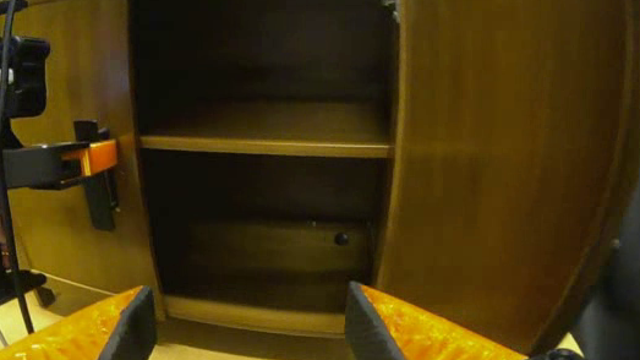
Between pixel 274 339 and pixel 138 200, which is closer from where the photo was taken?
pixel 138 200

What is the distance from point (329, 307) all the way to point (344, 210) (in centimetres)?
29.5

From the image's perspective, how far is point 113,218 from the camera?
41.7 cm

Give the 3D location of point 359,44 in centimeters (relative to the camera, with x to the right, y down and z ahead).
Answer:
(7.3, -25.8, 63.2)

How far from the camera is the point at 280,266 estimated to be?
61.9 centimetres

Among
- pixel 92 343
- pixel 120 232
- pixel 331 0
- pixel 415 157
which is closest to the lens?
pixel 92 343

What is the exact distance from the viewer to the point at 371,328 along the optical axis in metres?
0.125

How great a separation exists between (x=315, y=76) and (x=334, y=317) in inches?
17.38

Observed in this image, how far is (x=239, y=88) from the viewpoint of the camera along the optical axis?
66.0cm

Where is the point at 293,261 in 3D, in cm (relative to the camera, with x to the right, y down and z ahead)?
(-4.1, 15.3, 63.7)

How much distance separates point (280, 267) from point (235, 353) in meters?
0.173

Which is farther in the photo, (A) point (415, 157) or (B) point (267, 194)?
(B) point (267, 194)

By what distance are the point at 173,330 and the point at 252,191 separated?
13.32 inches

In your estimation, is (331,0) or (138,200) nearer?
(138,200)

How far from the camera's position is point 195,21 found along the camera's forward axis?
23.79 inches

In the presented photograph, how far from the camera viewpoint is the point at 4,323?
1.517ft

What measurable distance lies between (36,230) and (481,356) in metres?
0.551

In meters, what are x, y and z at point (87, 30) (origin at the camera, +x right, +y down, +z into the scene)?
(-0.237, -0.172, 0.324)

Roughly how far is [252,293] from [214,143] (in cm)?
28.4

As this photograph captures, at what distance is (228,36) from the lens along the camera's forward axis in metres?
0.619

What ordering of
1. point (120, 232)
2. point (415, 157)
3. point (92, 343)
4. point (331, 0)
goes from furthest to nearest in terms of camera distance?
point (331, 0) > point (120, 232) > point (415, 157) > point (92, 343)

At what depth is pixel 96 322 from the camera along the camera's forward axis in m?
0.108

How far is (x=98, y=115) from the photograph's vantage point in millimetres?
363
